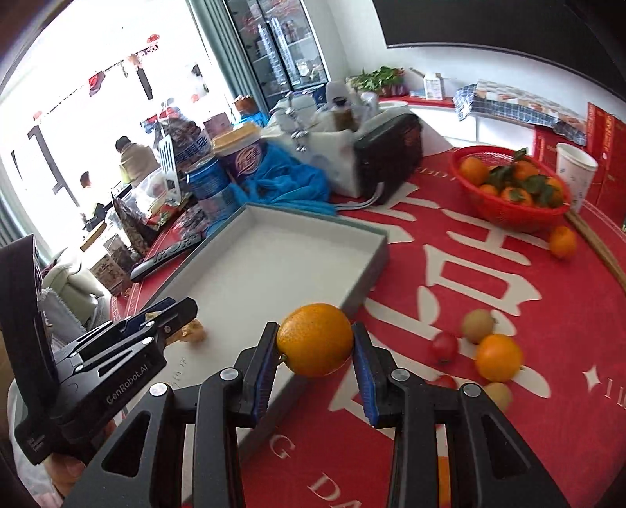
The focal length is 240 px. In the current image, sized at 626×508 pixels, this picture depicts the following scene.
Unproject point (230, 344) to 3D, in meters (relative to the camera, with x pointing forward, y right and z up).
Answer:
(0.212, -0.081, -0.075)

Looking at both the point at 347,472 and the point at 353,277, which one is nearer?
the point at 347,472

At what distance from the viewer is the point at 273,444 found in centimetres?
14.2

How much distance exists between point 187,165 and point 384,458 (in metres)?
0.590

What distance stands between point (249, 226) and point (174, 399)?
0.958 ft

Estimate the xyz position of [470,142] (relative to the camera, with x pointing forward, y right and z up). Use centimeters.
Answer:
(116.3, 99.4, 79.8)

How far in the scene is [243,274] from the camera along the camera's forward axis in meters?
0.275

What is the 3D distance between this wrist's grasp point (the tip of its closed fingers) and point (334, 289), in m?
0.101

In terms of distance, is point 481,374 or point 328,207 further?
point 328,207

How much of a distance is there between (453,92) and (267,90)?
6.073ft

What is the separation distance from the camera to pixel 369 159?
25.7 centimetres

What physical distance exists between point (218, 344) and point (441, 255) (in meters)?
0.240

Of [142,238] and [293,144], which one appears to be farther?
[142,238]

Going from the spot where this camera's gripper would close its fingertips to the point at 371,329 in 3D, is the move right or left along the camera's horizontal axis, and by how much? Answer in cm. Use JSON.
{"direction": "right", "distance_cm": 4.5}

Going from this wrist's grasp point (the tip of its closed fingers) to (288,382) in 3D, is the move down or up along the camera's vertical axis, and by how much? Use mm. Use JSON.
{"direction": "down", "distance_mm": 40}

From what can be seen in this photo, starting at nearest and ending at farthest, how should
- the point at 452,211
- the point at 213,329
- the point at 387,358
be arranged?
the point at 387,358 < the point at 213,329 < the point at 452,211

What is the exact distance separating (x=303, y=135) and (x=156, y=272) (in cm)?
32.7

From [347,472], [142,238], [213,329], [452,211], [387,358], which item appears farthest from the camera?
[142,238]

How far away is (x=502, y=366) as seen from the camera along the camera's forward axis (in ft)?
0.358

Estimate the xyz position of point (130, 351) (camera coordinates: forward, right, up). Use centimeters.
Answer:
(9.8, -10.3, -4.7)

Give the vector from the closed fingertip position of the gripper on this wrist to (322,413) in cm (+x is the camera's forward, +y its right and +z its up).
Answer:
(2.4, 0.4, -7.1)

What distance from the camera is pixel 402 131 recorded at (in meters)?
0.272

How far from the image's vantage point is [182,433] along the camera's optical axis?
2.34 inches

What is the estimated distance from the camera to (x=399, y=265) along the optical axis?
22.7 centimetres

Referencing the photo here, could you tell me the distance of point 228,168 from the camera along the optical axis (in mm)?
337

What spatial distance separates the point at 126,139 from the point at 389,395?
2.452m

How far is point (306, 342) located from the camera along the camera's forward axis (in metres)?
0.097
